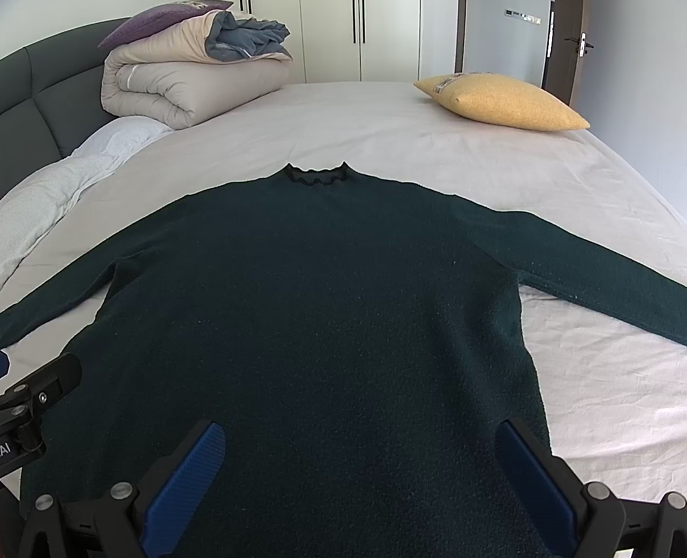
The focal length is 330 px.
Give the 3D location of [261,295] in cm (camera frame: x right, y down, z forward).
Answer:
(-7.2, 1.3, 28.5)

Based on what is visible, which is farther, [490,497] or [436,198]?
[436,198]

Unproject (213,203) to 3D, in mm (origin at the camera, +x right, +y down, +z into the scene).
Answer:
(-177, -107, 422)

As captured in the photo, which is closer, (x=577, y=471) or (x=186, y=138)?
(x=577, y=471)

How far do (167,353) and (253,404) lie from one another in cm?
9.3

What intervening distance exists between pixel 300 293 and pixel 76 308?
0.325 meters

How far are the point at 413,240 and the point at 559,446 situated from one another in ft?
0.746

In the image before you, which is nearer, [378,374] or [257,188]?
[378,374]

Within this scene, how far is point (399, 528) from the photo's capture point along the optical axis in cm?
14.4

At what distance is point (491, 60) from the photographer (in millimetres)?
2591

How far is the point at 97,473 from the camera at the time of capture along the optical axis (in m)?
0.162

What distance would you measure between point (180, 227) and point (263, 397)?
10.92 inches

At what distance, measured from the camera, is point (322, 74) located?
2136 mm

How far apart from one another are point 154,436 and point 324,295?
0.179 metres

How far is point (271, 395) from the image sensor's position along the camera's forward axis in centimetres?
21.5

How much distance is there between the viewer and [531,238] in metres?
0.327

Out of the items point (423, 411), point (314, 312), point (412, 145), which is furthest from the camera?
point (412, 145)

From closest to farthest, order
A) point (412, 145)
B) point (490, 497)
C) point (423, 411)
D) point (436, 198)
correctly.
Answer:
1. point (490, 497)
2. point (423, 411)
3. point (436, 198)
4. point (412, 145)

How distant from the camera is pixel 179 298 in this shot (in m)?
0.293

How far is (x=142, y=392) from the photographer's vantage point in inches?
8.52

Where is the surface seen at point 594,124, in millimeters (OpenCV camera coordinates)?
(1932, -1322, 1840)

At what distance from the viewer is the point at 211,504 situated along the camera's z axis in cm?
16.0

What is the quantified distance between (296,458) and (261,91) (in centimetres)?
137.7
